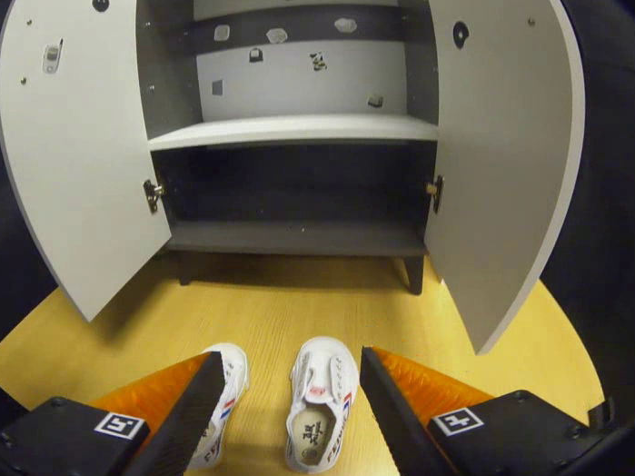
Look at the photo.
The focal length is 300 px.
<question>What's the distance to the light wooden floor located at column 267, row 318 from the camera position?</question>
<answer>~19.3 inches</answer>
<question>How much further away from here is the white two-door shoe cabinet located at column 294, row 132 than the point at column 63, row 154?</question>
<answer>~6.0 inches</answer>
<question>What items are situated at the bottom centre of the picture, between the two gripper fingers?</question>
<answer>A pair of white shoes</answer>
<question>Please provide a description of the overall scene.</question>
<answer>A cabinet with white doors and dark legs stands on a yellowish wooden floor, with its interior shelf visible. A pair of white shoes rests on the floor in front of it. Dark gripper fingers with orange parts and black-and-white markers extend into view from the lower corners.</answer>
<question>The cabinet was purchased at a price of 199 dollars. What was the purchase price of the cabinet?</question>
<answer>The purchase price of the cabinet was 199 dollars.</answer>
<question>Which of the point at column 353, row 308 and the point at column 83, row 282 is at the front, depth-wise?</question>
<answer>The point at column 83, row 282</answer>
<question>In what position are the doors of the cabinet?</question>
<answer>Both doors of the cabinet are open.</answer>
